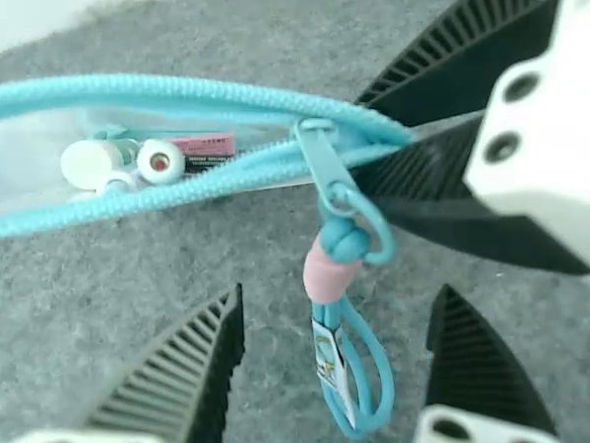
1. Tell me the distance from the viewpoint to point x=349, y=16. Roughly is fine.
roughly 0.32 m
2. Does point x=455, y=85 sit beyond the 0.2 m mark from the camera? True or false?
false
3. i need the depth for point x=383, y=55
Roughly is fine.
roughly 0.30 m
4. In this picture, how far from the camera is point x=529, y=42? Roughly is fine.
roughly 0.10 m
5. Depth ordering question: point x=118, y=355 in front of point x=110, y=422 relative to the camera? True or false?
false
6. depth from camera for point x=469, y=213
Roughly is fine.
roughly 0.08 m
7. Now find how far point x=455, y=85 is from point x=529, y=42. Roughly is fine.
roughly 0.02 m
